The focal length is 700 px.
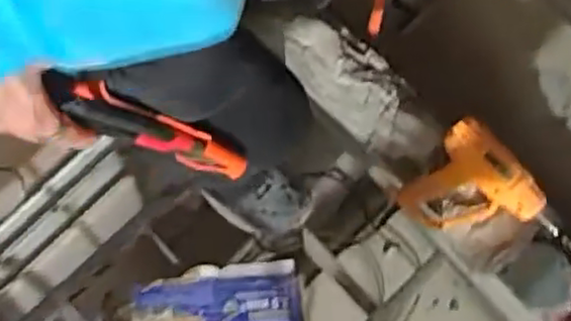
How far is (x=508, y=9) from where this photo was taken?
5.490ft

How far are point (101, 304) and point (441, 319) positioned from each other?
68.1 cm

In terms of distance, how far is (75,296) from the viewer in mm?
1202

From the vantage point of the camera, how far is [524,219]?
3.976 feet

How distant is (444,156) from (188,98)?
0.765 m

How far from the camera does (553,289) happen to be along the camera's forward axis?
125.3cm

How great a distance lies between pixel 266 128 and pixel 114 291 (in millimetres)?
631

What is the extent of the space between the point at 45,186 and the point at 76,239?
134 mm

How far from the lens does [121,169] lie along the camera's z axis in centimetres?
153.8

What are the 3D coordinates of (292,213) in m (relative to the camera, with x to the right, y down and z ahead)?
(0.013, 0.083, 1.135)

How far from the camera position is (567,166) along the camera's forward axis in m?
1.579

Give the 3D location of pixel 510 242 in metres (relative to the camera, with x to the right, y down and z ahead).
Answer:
(0.396, 0.143, 1.228)

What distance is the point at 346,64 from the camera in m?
1.345

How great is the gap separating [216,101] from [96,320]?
0.650 m

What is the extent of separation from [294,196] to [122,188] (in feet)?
1.753

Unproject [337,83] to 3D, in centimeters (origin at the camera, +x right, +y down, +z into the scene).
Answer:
(10.1, -15.1, 134.7)

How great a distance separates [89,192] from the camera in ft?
5.072

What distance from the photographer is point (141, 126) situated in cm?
53.5
